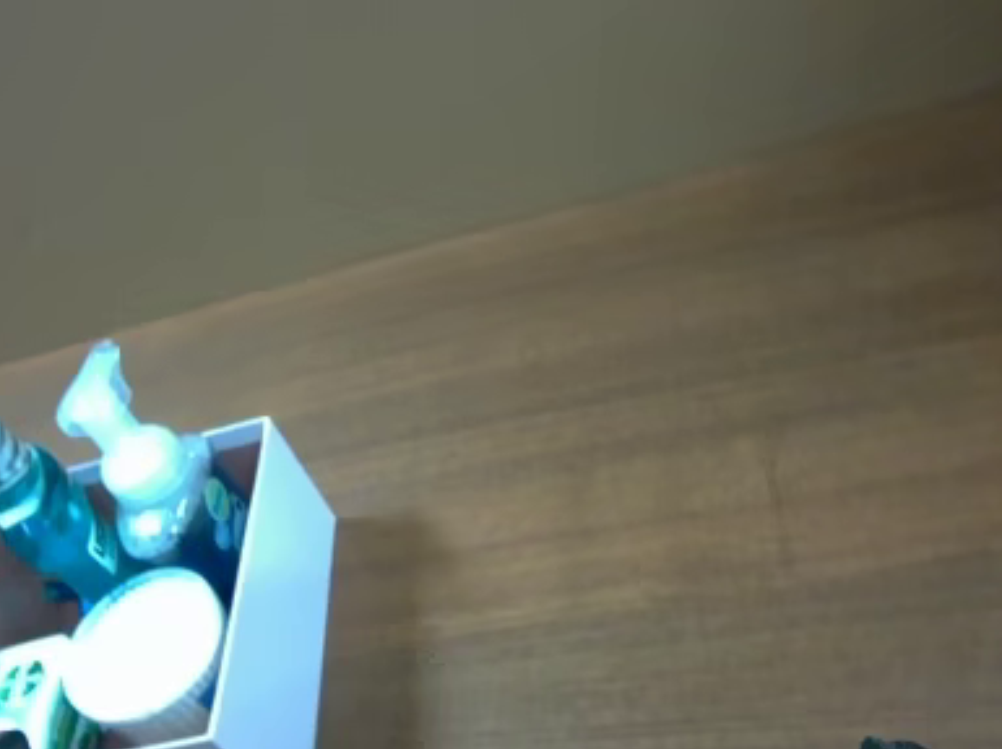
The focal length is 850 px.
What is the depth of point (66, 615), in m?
0.518
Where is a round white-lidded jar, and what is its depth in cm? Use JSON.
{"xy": [141, 672], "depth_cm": 38.9}
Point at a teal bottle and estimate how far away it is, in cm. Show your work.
Pixel: (53, 531)
Opposite edges: (1, 530), (65, 477)
Span in the image = √((65 − 1)² + (530 − 477)²) = 83 px
Real span ≈ 3.9 cm
Depth = focal length × real span / span in the image = 850 × 3.9 / 83 = 39.9 cm
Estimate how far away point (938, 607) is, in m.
0.378
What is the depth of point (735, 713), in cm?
37.5
